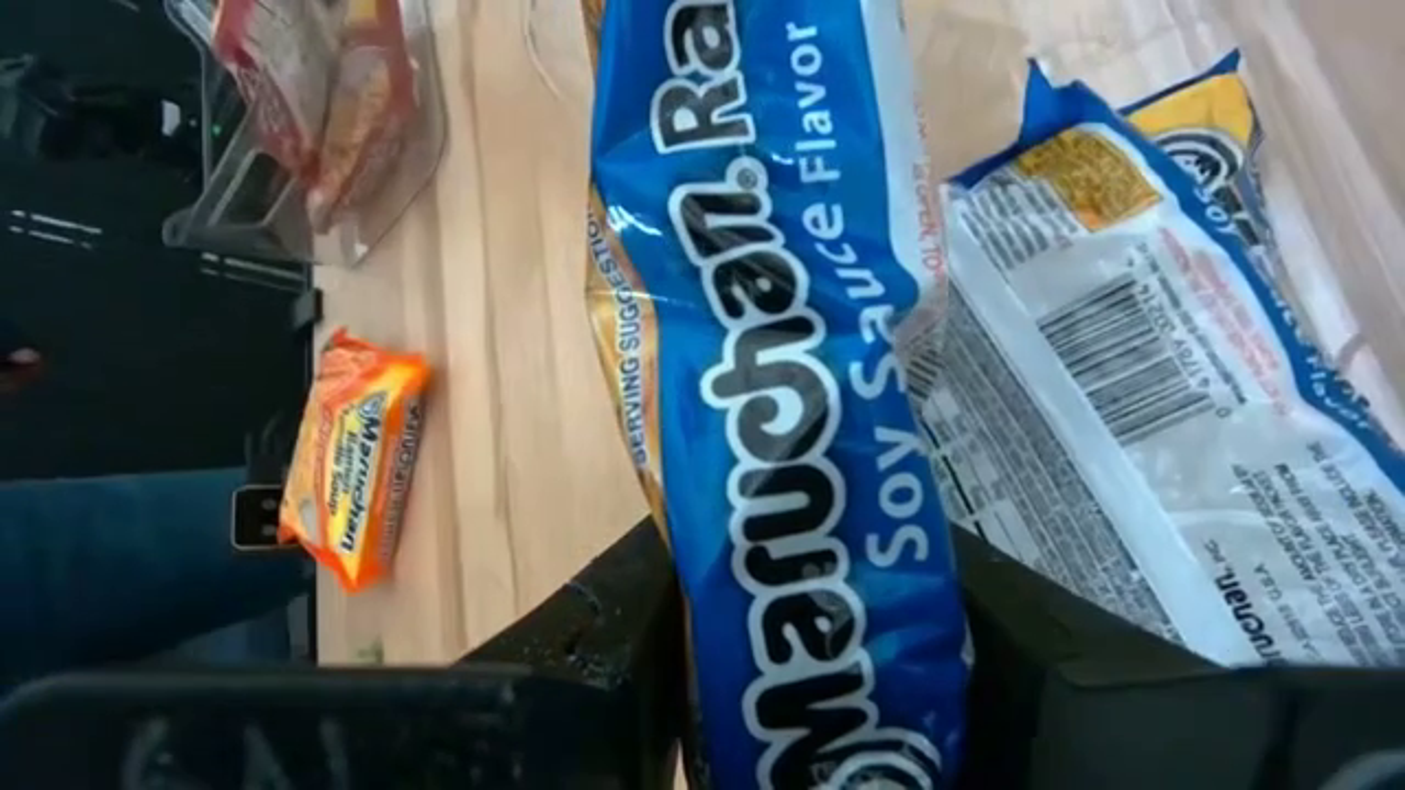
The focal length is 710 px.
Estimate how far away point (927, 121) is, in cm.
23.2
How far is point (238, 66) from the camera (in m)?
0.374
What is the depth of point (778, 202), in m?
0.069
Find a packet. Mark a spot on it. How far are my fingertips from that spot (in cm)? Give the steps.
Where the fingertips would meet: pixel (775, 518), depth ≈ 10.9 cm
Packet: pixel (769, 275), depth ≈ 6.6 cm
Forward = object depth - fingertip depth = 6.6 - 10.9 = -4.3 cm
Right of the fingertips ≈ -0.5 cm
Down from the fingertips ≈ -3.0 cm
Total distance = √(forward² + right² + down²) = √((-4.3)² + (-0.5)² + (-3.0)²) = 5.3 cm
